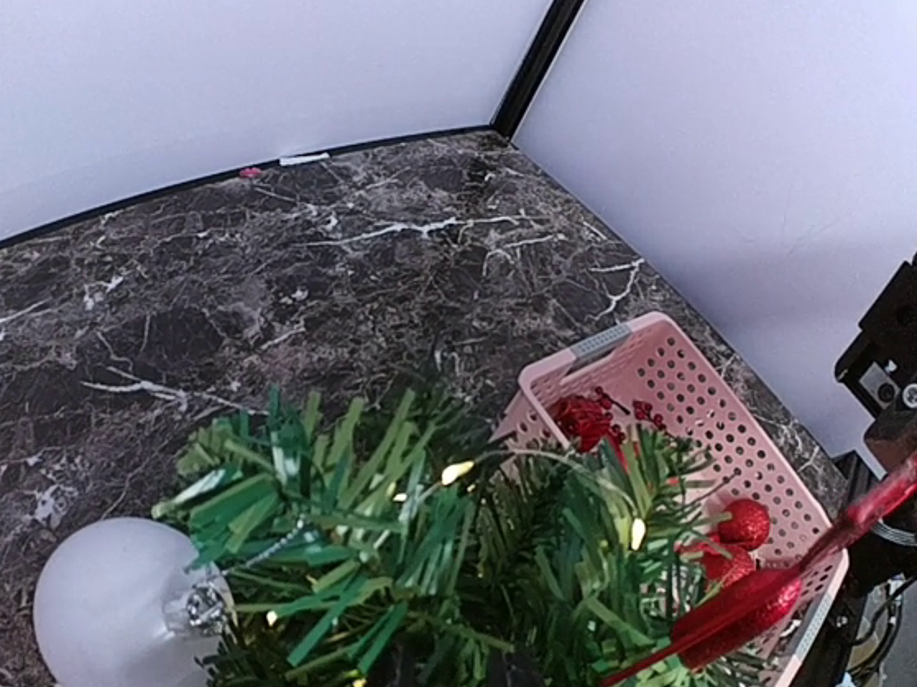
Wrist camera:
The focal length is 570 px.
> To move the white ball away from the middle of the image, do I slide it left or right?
left
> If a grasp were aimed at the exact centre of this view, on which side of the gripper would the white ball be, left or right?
left
